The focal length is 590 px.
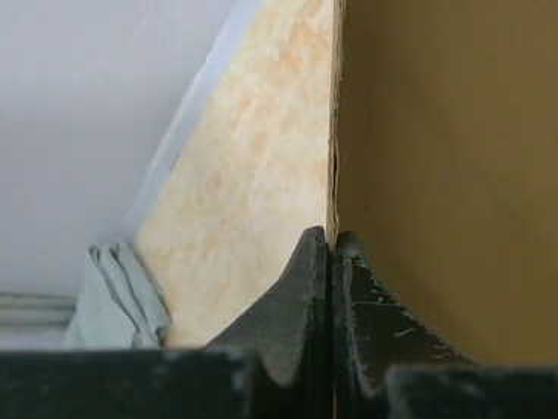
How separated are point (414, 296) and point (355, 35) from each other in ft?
0.284

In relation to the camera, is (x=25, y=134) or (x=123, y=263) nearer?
(x=25, y=134)

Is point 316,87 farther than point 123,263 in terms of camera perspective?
No

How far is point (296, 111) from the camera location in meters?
0.533

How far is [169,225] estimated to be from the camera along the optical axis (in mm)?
692

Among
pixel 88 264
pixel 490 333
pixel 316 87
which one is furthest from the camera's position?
pixel 88 264

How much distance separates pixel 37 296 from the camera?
0.797 m

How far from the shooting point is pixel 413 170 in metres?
0.192

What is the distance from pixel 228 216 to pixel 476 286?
41.9 centimetres

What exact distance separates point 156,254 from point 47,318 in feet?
0.639

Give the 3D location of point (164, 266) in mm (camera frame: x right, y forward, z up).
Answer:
(-127, 688, -63)

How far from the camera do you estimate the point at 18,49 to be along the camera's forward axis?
58.3 cm

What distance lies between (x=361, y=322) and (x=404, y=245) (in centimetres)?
10.2

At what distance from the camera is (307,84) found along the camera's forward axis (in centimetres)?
52.5

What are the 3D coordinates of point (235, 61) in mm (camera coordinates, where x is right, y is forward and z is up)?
(-45, 627, 157)

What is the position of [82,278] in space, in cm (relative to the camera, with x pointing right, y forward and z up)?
(-25.8, 81.6, -9.0)

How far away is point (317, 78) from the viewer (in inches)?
20.25

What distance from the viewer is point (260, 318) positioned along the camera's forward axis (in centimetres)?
9.4

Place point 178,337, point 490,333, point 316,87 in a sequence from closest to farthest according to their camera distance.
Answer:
1. point 490,333
2. point 316,87
3. point 178,337

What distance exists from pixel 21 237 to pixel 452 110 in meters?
0.649

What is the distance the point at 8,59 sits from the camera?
23.07 inches

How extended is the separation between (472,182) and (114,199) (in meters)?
0.614

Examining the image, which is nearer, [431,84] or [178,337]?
[431,84]
